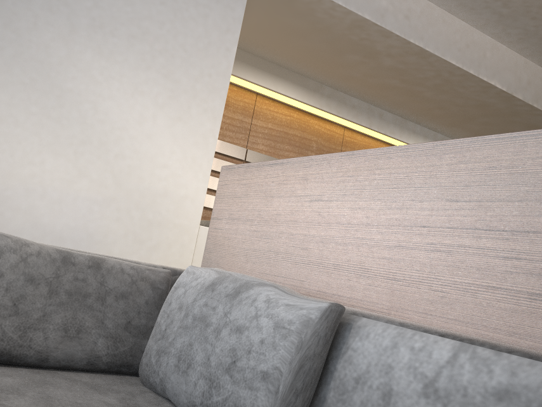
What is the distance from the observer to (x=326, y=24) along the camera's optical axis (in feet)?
10.9

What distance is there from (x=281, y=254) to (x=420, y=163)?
525 mm

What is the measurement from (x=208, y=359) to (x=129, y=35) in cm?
166

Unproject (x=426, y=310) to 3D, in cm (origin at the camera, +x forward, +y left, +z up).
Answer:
(116, -31, -21)

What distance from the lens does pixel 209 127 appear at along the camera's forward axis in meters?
2.60

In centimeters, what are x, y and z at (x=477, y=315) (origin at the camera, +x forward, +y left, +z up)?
(106, -38, -20)

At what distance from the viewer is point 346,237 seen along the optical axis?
55.1 inches

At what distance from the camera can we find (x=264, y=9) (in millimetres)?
3264

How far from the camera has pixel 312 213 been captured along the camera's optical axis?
1534 millimetres

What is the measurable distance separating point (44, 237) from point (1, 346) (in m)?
0.95

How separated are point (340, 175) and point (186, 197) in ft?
3.97

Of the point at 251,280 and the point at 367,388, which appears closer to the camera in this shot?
the point at 367,388

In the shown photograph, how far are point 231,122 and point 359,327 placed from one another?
319 cm

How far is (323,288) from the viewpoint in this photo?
143 cm

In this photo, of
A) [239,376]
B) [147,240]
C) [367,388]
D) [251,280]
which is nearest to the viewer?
[367,388]

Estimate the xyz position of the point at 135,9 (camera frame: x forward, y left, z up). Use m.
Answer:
(2.39, 0.60, 0.85)

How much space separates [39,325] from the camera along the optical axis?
138cm

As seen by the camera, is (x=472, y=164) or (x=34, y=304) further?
(x=34, y=304)

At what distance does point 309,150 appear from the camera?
4539mm

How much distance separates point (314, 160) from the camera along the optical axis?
158cm

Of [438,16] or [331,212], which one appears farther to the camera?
[438,16]

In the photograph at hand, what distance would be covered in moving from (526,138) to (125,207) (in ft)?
5.68

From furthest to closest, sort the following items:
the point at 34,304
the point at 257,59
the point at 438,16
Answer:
1. the point at 257,59
2. the point at 438,16
3. the point at 34,304
